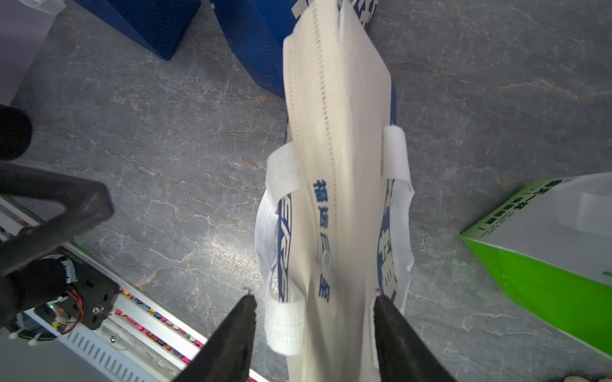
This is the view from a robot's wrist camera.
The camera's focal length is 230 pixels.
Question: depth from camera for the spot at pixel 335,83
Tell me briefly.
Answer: 3.6 in, roughly.

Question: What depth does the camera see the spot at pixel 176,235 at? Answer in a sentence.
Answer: The depth is 14.6 in.

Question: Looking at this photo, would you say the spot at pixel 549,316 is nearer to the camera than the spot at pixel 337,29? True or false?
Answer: false

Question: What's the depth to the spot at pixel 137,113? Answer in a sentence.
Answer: The spot at pixel 137,113 sits about 15.3 in away.

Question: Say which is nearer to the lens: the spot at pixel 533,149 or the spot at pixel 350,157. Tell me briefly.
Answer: Going with the spot at pixel 350,157.

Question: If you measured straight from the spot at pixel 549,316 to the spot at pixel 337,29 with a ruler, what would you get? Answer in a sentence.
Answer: That's roughly 13.1 in.

